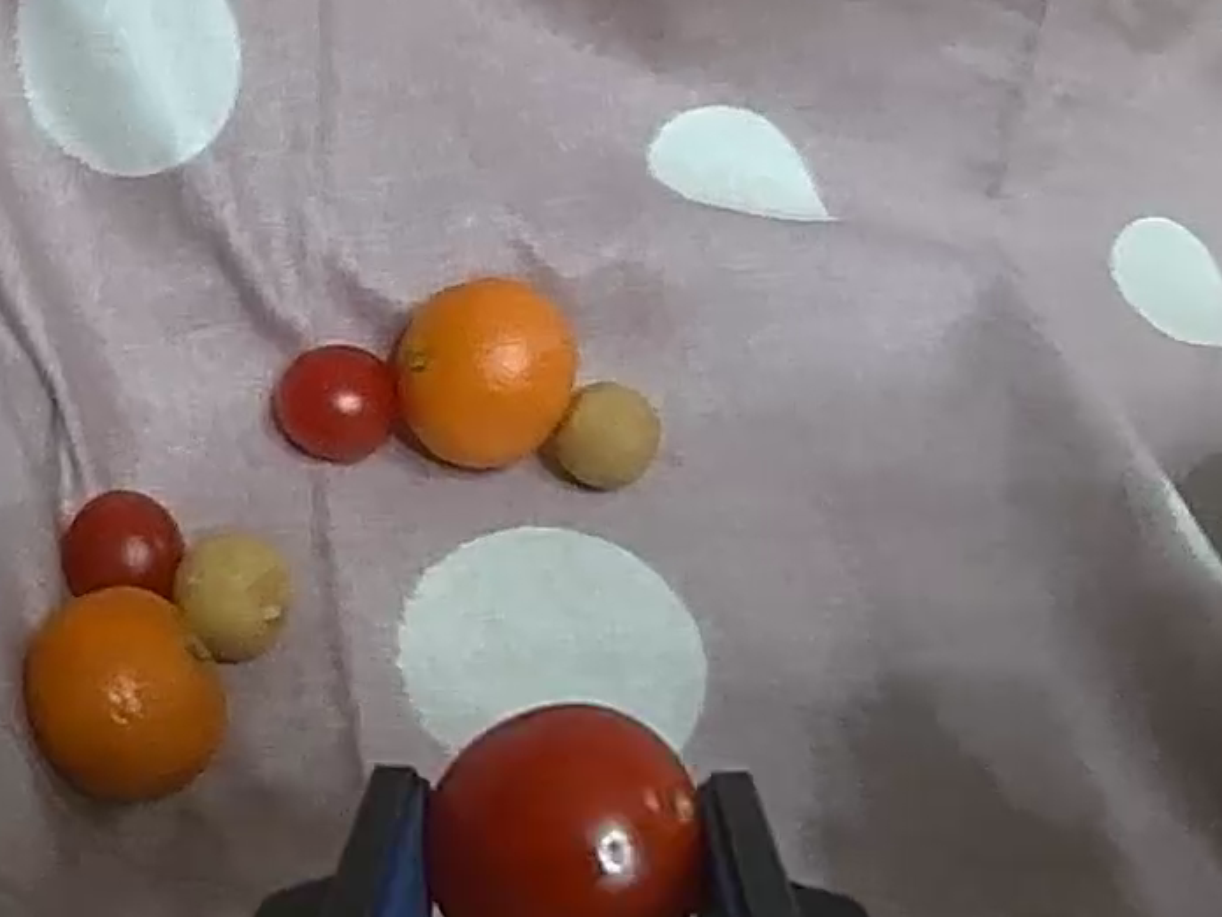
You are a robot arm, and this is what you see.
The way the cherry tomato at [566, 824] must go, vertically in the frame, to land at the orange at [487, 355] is up.
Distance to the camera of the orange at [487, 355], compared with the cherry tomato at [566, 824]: farther.
